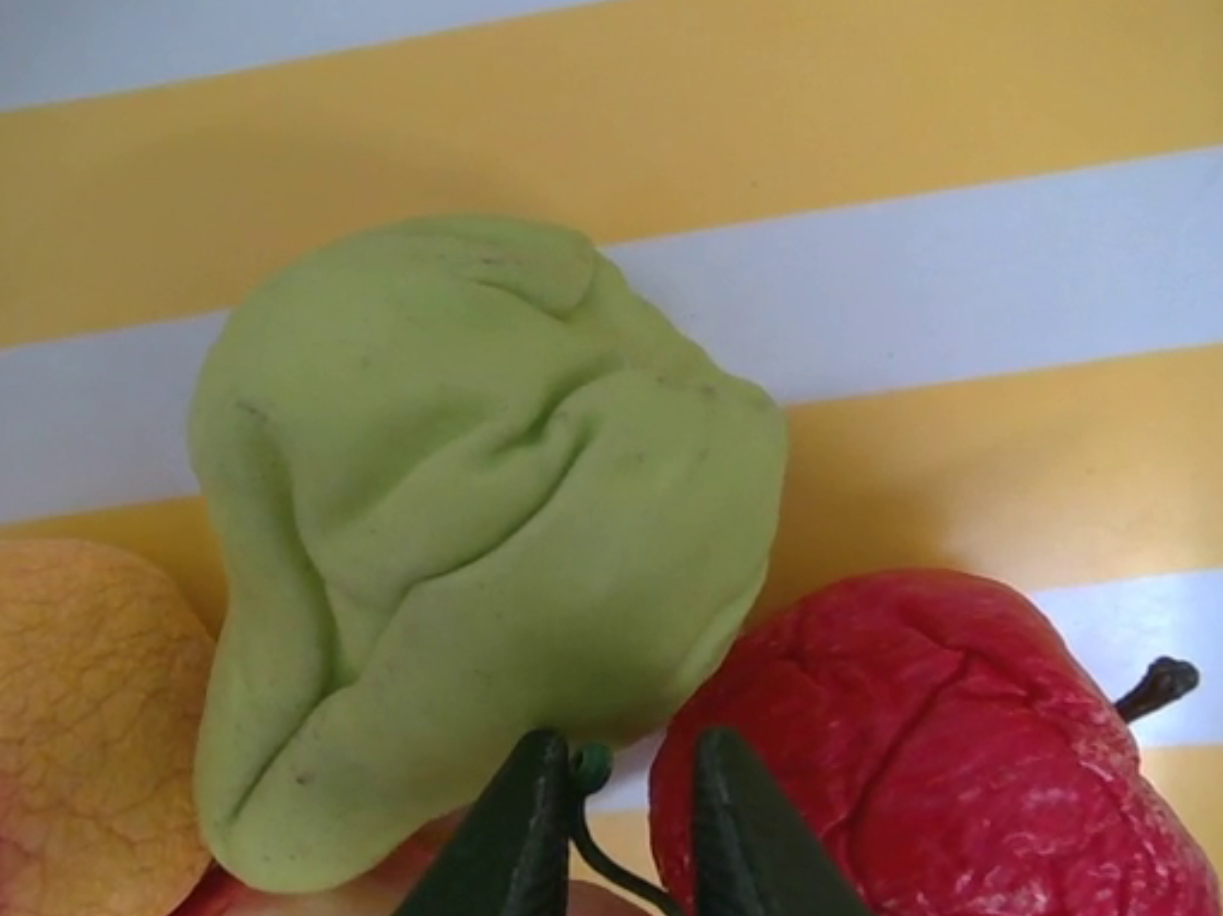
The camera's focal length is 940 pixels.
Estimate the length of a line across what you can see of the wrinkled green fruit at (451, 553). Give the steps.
Real size ≈ 6.4 cm
Edge pixels: (225, 557), (767, 549)
Size in pixels = √((767 − 225)² + (557 − 549)²) = 542 px
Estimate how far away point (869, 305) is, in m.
0.140
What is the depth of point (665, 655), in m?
0.101
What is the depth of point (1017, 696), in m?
0.098
